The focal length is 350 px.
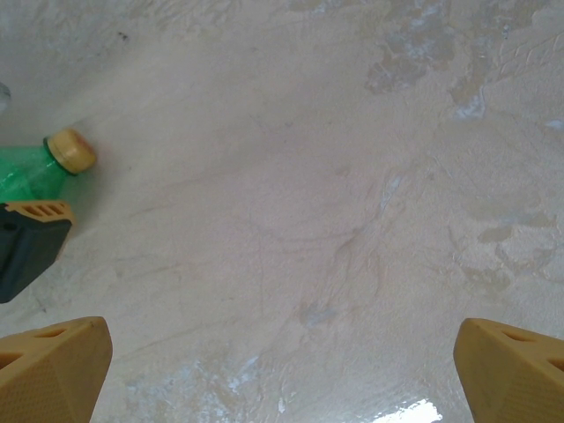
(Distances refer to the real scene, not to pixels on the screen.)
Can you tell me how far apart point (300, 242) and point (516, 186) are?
134 millimetres

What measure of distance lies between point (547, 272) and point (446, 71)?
13.4 centimetres

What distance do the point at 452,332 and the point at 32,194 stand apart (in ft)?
0.950

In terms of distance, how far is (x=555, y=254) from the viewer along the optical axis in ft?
0.644

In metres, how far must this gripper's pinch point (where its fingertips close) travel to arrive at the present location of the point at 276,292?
0.136

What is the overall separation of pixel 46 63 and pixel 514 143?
0.352 metres

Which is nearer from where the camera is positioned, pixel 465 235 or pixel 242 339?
pixel 465 235

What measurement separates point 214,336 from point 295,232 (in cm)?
8.9

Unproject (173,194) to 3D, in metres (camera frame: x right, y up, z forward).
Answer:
(-0.077, 0.011, 0.249)

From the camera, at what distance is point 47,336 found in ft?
0.260

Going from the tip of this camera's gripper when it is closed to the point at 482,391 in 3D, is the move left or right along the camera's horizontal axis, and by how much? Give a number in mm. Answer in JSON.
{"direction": "right", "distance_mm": 48}

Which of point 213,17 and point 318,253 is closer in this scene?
point 318,253

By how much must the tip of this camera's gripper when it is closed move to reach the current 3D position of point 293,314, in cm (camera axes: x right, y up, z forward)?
(0.8, -3.4, 13.0)

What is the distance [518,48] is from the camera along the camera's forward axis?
0.691ft

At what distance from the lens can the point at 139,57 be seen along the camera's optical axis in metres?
0.266

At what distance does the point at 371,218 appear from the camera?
220mm

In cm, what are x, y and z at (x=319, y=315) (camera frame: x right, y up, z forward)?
(2.5, -6.8, 22.1)

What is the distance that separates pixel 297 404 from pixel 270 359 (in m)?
0.032

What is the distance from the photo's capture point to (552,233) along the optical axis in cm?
19.8

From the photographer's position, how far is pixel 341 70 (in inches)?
9.14

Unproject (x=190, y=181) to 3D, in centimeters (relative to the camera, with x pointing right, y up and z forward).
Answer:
(-6.4, 2.0, 24.8)

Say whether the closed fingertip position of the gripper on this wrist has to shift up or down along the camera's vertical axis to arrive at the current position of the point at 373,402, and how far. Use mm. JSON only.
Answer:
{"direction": "down", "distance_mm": 84}

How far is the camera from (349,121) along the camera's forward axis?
228mm

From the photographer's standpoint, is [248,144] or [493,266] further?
[248,144]

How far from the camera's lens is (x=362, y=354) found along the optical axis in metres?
0.213
